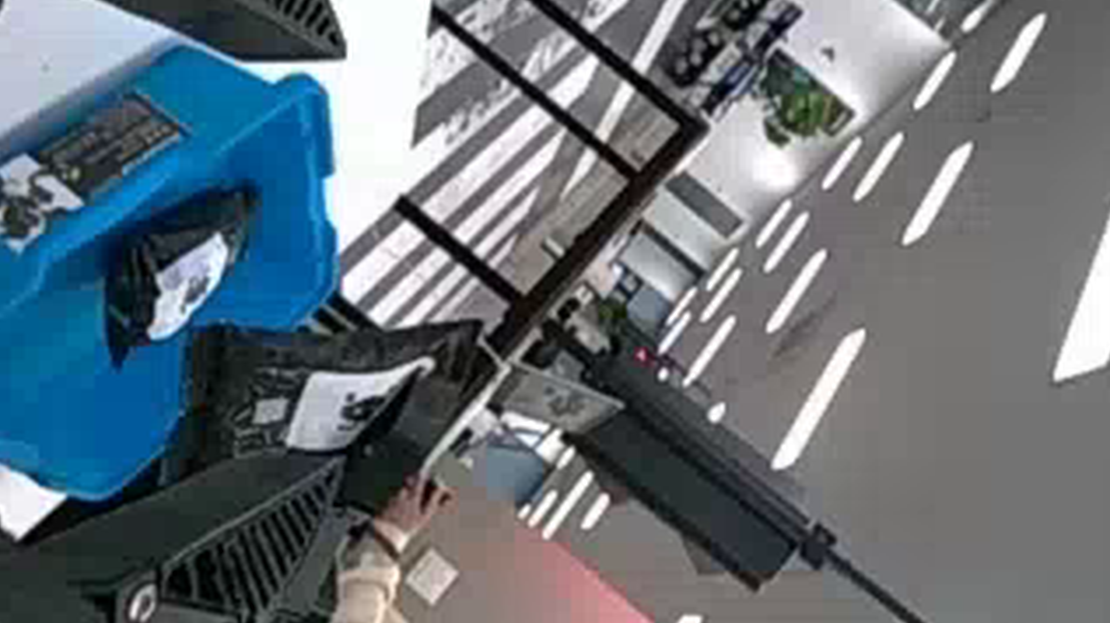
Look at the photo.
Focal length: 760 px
Q1. Would you mind estimating how wide the black packet at <173, 264> is (m)? Round it. Leave out the unit.
A1. 0.06

Q2. Give me a length estimate for the black packet at <173, 264>. Use m. Round it. Leave out the unit.
A2. 0.12

